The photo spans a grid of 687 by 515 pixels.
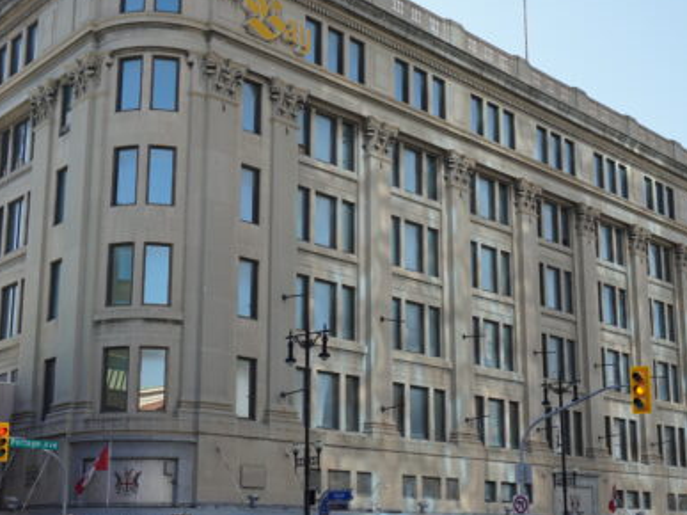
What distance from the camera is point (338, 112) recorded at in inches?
2304

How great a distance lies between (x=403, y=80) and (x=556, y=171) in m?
14.2

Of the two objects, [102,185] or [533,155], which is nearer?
[102,185]

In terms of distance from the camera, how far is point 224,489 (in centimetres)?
4843

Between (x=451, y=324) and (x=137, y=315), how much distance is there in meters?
19.4

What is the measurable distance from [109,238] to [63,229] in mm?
3913

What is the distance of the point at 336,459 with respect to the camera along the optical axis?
53644 mm

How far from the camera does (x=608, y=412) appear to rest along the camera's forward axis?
234ft

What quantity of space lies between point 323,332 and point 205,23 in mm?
16168

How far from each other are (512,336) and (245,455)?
72.9ft

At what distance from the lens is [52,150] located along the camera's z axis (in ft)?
183

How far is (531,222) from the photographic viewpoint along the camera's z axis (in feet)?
227

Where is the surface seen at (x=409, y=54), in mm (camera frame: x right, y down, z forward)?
(3688, -11394, 62719)

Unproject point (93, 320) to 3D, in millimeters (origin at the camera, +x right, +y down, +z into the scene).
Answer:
(-10996, 2769, 50038)

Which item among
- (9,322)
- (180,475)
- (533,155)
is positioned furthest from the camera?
(533,155)

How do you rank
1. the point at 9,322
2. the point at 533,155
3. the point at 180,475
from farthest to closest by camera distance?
the point at 533,155
the point at 9,322
the point at 180,475

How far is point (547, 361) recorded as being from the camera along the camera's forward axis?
67999 millimetres

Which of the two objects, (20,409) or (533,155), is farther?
(533,155)

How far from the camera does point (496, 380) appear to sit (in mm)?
64112

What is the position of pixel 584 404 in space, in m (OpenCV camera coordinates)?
(15.02, 9.11, 69.35)

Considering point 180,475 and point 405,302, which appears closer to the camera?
point 180,475

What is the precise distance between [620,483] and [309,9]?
35515mm

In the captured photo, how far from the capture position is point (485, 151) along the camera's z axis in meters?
66.5
